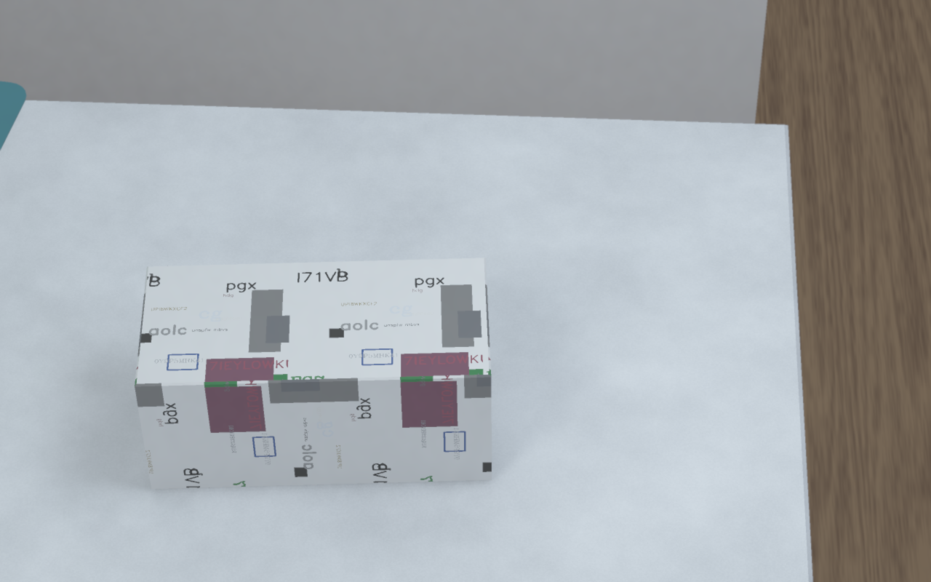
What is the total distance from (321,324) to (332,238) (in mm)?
136

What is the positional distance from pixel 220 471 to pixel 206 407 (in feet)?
0.131

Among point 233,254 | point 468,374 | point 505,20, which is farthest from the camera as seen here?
point 505,20

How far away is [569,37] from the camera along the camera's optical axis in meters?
1.478

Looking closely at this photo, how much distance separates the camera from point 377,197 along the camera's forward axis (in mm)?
1105

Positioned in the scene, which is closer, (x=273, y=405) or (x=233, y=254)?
(x=273, y=405)

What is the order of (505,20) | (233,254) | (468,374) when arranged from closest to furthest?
(468,374) < (233,254) < (505,20)

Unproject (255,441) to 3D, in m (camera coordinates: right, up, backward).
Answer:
(-0.087, -0.062, -0.957)

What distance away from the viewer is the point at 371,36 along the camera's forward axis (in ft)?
4.881

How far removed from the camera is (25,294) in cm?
106.2

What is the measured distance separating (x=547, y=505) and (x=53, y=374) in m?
0.230

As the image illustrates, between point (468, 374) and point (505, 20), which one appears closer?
point (468, 374)

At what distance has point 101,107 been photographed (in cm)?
115.5

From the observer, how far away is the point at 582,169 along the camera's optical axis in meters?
1.118

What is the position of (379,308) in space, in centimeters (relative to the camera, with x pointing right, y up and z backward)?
(-3.6, -0.7, -96.1)

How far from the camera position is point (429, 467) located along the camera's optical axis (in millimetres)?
972

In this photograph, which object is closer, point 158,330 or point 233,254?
point 158,330

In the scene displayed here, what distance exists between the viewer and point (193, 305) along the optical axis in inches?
37.93

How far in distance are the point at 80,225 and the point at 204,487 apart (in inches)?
7.01

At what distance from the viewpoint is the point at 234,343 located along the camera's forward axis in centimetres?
94.8

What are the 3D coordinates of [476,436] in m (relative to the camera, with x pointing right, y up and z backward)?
(0.004, -0.060, -0.959)

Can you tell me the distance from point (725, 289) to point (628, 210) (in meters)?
0.067

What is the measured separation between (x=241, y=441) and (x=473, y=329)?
0.349ft
